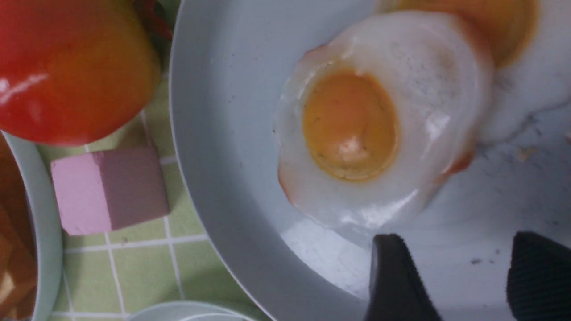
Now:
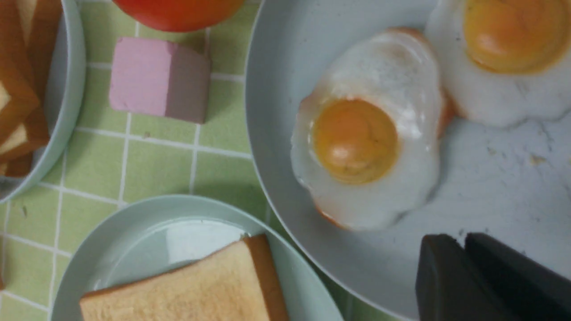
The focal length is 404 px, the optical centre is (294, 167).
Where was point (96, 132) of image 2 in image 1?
[83, 250]
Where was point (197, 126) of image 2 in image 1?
[164, 218]
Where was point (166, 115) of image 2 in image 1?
[113, 229]
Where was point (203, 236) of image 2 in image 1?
out of view
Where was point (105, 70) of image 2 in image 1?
hidden
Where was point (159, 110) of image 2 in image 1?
[106, 226]
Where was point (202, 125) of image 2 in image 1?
[168, 215]
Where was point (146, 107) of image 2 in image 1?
[94, 226]
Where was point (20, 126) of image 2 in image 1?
[6, 274]
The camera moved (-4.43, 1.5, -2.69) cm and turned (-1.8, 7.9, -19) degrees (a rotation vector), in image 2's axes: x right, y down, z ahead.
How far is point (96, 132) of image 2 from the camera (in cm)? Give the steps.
Match in image 1: (83, 250)
Lens distortion: small
Without the rotation = (83, 250) rotated by (1.8, -7.9, 19) degrees = (-8, 155)
Shift in x = -8 − 96 = -104 px
Pixels from centre = -8 − 294 = -302 px
Depth = (focal length × move right − pixels from centre × move ahead) ÷ shift = (404 × (-4.43) − (-302) × (-2.69)) ÷ (-104) = (-1789.72 − 812.38) ÷ (-104) = -2602.1 ÷ (-104) = 25.0 cm
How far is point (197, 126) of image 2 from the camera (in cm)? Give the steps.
Match in image 1: (164, 218)
Lens distortion: small
Without the rotation = (164, 218) rotated by (1.8, -7.9, 19) degrees = (92, 151)
Shift in x = 92 − 197 = -105 px
Pixels from centre = 92 − 294 = -202 px
Depth = (focal length × move right − pixels from centre × move ahead) ÷ shift = (404 × (-4.43) − (-202) × (-2.69)) ÷ (-105) = (-1789.72 − 543.38) ÷ (-105) = -2333.1 ÷ (-105) = 22.2 cm
